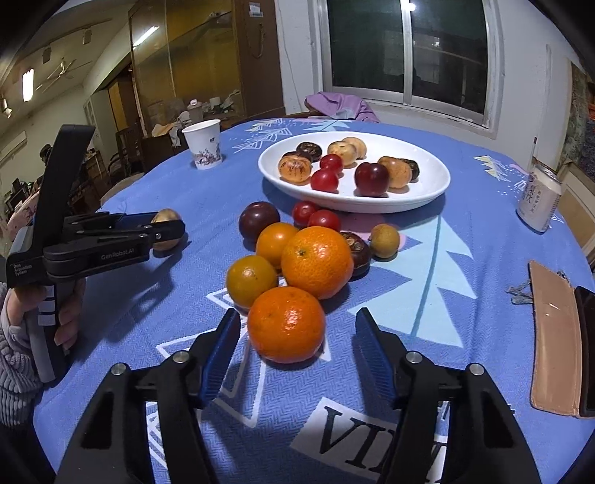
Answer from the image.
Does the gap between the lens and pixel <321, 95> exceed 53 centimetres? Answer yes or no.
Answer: yes
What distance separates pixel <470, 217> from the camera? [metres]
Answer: 0.224 metres
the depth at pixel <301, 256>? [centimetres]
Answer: 13.6 centimetres
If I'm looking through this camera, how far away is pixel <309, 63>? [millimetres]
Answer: 1075 millimetres
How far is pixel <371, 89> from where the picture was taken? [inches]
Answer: 45.2 inches
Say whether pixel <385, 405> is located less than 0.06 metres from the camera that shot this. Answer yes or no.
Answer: no
